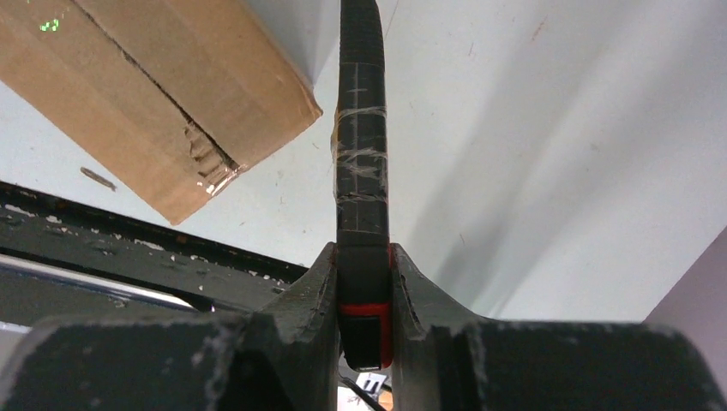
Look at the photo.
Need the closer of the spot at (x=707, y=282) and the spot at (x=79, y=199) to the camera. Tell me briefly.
It looks like the spot at (x=79, y=199) is nearer.
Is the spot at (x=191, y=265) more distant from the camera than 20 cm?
yes
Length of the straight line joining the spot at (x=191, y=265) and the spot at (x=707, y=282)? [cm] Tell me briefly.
roughly 57.9 cm
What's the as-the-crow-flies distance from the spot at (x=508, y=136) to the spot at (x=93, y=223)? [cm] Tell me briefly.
36.5 cm
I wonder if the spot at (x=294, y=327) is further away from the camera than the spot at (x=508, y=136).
no
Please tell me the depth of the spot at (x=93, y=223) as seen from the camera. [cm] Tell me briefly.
The depth is 30.9 cm.
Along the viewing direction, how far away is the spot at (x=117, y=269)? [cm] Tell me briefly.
The depth is 32.6 cm.
